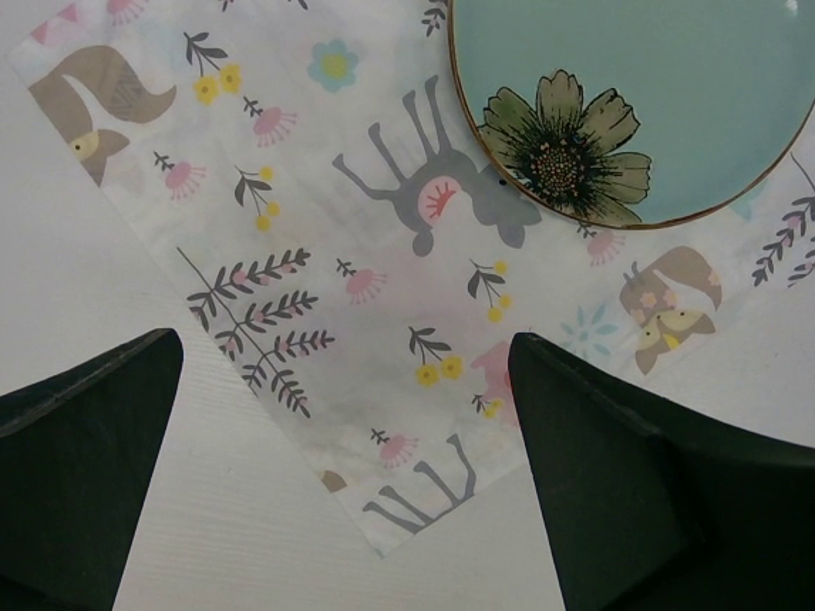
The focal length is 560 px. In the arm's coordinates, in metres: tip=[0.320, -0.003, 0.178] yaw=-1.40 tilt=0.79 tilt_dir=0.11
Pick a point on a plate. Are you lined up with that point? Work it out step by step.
Plate: at (656, 56)
Spot straight below the gripper: (338, 280)
Error right in the picture ≈ 0.168 m
Error up in the picture ≈ 0.121 m
Picture right, in the arm's axes = (cos(yaw), sin(yaw)) = (cos(-1.40), sin(-1.40)) = (0.170, -0.985)
Picture up, in the arm's axes = (-sin(yaw), cos(yaw)) = (0.985, 0.170)
Move = error right * picture right + error up * picture up = 0.168 * (0.170, -0.985) + 0.121 * (0.985, 0.170) = (0.148, -0.145) m
Target = tip + move = (0.320, -0.003) + (0.148, -0.145) = (0.468, -0.148) m
Distance to move = sqrt(0.148^2 + (-0.145)^2) = 0.207 m
Lined up (within 0.02 m)? 0.207 >= 0.02, so no
